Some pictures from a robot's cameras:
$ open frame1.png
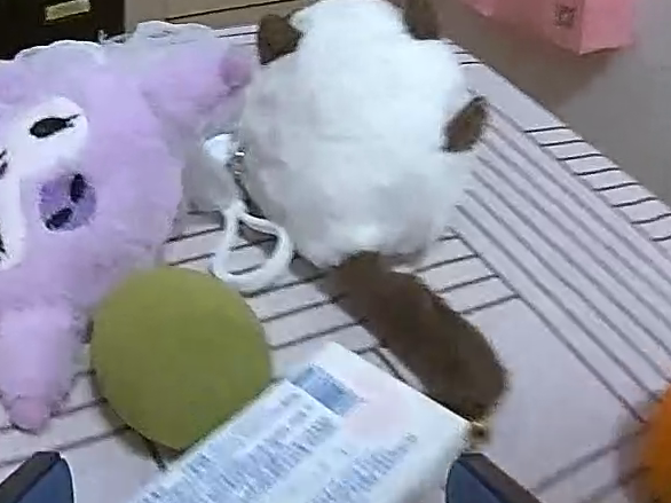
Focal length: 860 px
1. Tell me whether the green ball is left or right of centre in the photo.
Left
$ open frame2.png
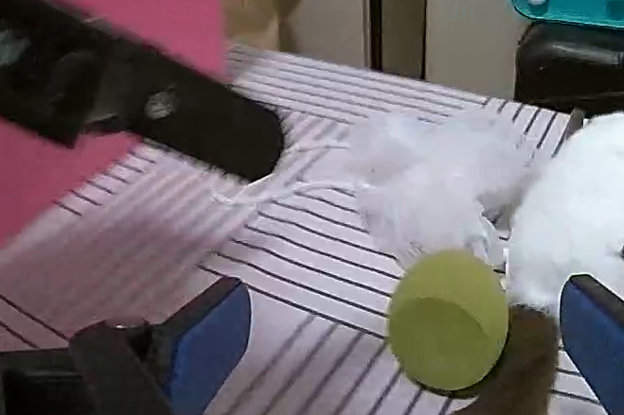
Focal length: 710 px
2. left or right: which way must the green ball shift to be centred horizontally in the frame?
Left
